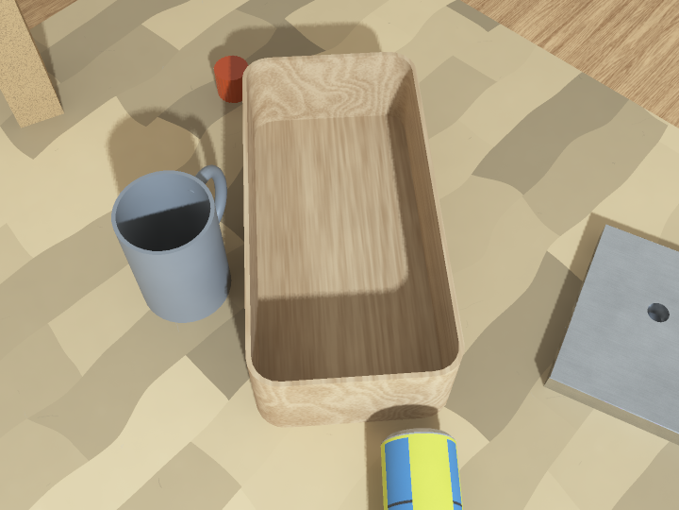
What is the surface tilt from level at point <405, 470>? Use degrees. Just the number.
29
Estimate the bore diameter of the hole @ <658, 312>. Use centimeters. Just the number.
1.7
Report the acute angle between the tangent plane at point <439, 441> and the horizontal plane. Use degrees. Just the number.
28
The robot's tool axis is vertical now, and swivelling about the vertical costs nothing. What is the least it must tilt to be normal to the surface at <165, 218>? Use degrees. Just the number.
90
